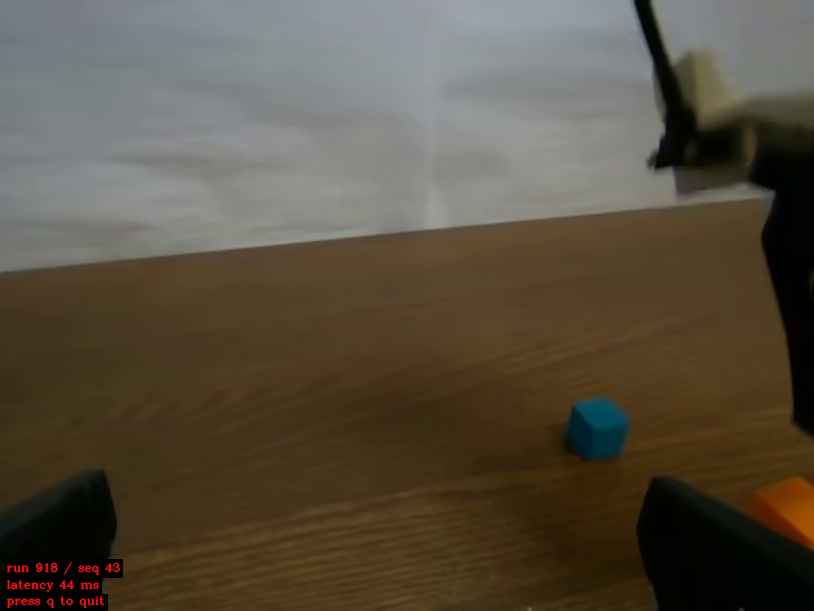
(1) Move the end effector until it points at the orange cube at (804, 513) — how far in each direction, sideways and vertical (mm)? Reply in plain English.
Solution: The planar move that aligns the end effector with the orange cube at (804, 513) is 182 mm to the right and 107 mm down.
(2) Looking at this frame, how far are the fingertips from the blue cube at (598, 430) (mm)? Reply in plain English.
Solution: The blue cube at (598, 430) is located 284 mm from the end effector's fingertips.
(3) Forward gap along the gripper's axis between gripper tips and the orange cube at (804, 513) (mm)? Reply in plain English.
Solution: In the gripper's forward direction, the gap from the tips to the orange cube at (804, 513) measures 103 mm.
